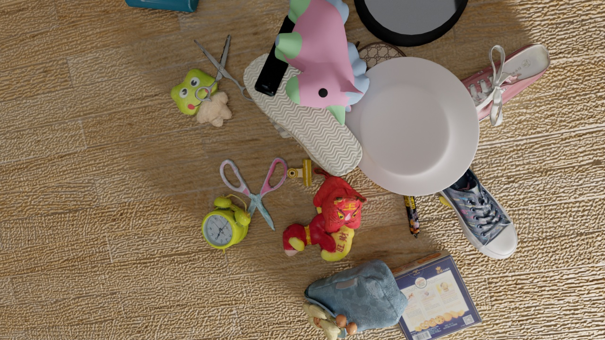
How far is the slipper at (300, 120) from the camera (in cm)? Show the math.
Edge pixels: (254, 59), (349, 172)
Real size across the line of sight ≈ 27.4 cm
Apparent size = √((349 - 254)² + (172 - 59)²) = 148 px
Focal length ≈ 430 px
Depth = focal length · real size / apparent size = 430 · 27.4 / 148 = 79.6 cm
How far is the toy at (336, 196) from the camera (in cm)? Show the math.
Edge pixels: (327, 172), (327, 232)
Real size across the line of sight ≈ 10.9 cm
Apparent size = 232 - 172 = 60 px
Depth = focal length · real size / apparent size = 430 · 10.9 / 60 = 78.1 cm
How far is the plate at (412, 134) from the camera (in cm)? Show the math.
Edge pixels: (412, 57), (412, 195)
Real size across the line of sight ≈ 23.7 cm
Apparent size = 195 - 57 = 138 px
Depth = focal length · real size / apparent size = 430 · 23.7 / 138 = 73.8 cm
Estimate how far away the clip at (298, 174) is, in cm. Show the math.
Edge pixels: (305, 158), (305, 186)
Real size across the line of sight ≈ 5.4 cm
Apparent size = 186 - 158 = 28 px
Depth = focal length · real size / apparent size = 430 · 5.4 / 28 = 82.9 cm
